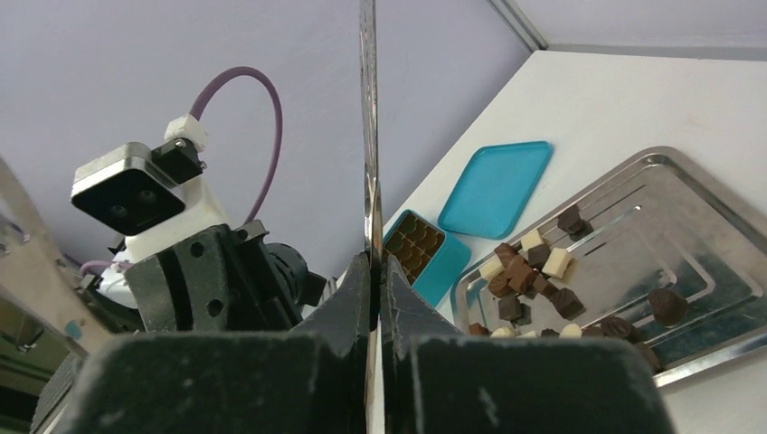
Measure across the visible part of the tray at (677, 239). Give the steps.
Real size ≈ 25.0 cm
Endpoints: (597, 180), (740, 355)
Size in the image = sqrt((740 - 597)^2 + (355 - 180)^2) = 226 px
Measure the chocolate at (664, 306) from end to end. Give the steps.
Real size ≈ 3.2 cm
Endpoints: (657, 322), (672, 292)
Size in the image = sqrt((672 - 657)^2 + (322 - 292)^2) = 34 px
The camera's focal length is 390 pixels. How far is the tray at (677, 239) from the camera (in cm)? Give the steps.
Depth = focal length * real size / size in the image = 390 * 25.0 / 226 = 43.1 cm
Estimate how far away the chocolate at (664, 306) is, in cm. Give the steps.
Depth = focal length * real size / size in the image = 390 * 3.2 / 34 = 36.7 cm
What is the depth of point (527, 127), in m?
0.712
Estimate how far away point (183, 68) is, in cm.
73.8
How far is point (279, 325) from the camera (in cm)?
22.2
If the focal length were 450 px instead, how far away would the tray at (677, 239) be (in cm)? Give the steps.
Depth = focal length * real size / size in the image = 450 * 25.0 / 226 = 49.8 cm
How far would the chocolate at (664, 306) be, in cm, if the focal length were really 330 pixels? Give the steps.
Depth = focal length * real size / size in the image = 330 * 3.2 / 34 = 31.1 cm
